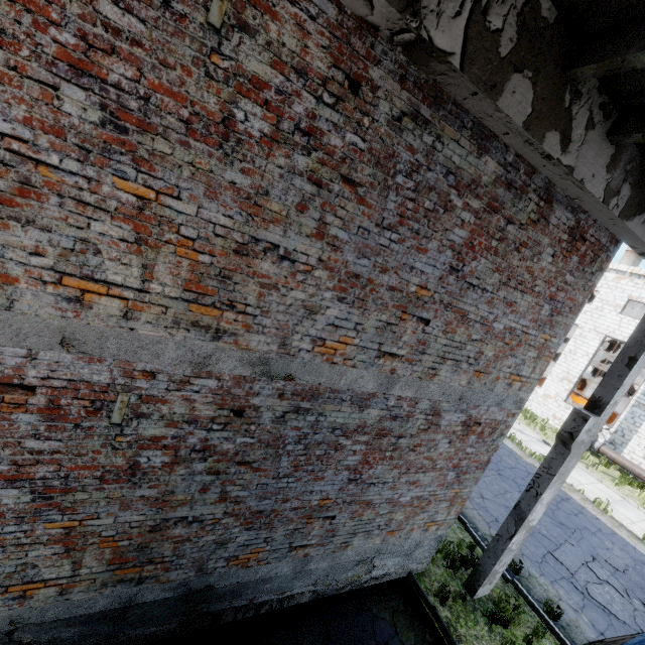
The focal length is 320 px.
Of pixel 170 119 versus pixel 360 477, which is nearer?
pixel 170 119

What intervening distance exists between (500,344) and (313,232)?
3799 mm

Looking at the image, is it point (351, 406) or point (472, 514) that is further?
point (472, 514)

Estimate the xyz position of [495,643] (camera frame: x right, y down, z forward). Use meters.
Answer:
(3.45, 6.41, 6.44)

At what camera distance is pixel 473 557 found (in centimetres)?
790

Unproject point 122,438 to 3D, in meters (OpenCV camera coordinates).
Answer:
(-2.03, 1.18, 3.28)

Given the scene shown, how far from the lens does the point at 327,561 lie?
5645 mm

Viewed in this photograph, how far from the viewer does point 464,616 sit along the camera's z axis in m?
6.74

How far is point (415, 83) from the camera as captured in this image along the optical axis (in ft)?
10.2

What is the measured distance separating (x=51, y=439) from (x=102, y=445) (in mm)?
412

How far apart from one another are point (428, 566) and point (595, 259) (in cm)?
742

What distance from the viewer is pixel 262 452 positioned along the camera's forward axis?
4.09 metres

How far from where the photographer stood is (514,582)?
7.94 metres

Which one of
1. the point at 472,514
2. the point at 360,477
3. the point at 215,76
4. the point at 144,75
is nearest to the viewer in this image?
the point at 144,75

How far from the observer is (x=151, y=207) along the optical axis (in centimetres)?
262

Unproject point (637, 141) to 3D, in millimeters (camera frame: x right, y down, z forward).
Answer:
(3119, -1791, 3193)

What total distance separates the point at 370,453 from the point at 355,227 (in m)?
3.42

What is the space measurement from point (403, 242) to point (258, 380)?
2303mm

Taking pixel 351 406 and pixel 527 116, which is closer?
pixel 527 116

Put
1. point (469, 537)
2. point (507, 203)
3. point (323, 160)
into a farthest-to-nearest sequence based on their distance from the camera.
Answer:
point (469, 537), point (507, 203), point (323, 160)

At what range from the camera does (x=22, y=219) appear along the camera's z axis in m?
2.34

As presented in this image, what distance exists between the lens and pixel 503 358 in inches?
214

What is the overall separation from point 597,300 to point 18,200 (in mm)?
28320
